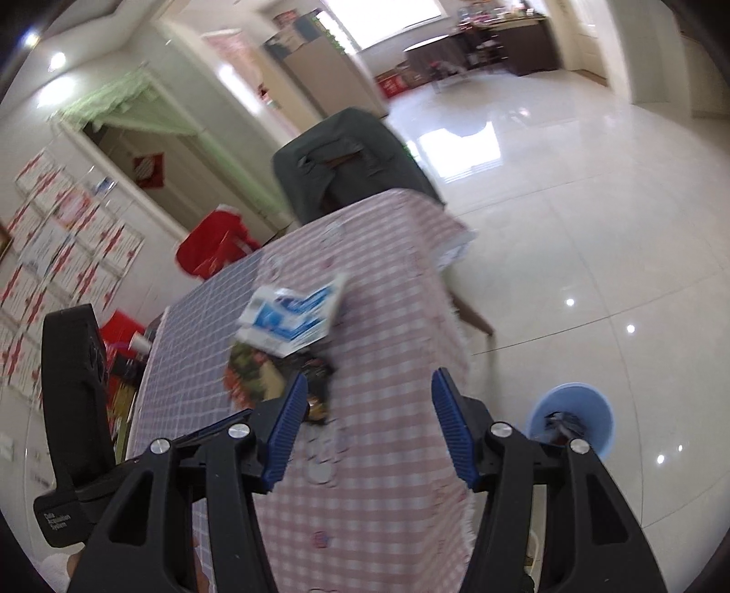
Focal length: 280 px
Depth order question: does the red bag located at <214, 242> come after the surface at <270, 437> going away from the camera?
yes
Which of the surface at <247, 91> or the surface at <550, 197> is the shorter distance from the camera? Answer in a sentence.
The surface at <550, 197> is closer.
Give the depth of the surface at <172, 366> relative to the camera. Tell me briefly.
Approximately 0.652 m.
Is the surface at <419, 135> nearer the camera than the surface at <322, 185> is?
no
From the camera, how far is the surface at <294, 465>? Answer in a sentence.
The surface at <294, 465> sits about 0.302 m away.
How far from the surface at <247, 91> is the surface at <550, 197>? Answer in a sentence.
It's about 2.355 m.
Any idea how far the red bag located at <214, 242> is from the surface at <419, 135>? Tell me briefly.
About 2.084 m apart.
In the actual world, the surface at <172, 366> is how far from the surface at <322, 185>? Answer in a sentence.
It comes to 0.897 m.
